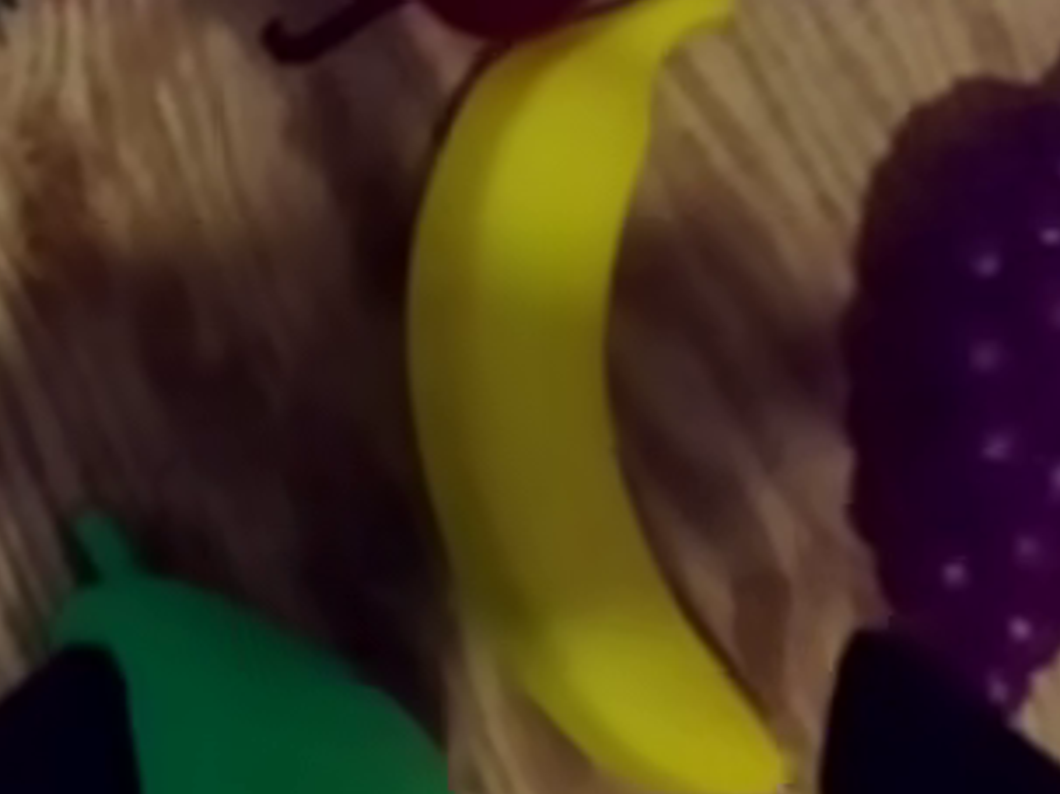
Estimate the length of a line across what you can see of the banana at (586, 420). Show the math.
True span: about 12.3 cm
Endpoints: (560, 28), (611, 771)
Span in pixels = sqrt((611 - 560)^2 + (771 - 28)^2) = 745 px
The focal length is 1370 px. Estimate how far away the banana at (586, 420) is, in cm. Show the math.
Depth = focal length * true span / span in pixels = 1370 * 12.3 / 745 = 22.6 cm
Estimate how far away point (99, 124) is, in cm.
21.7
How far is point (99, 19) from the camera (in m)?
0.214
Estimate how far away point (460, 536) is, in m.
0.212
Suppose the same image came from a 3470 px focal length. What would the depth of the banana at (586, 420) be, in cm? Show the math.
Depth = focal length * true span / span in pixels = 3470 * 12.3 / 745 = 57.3 cm
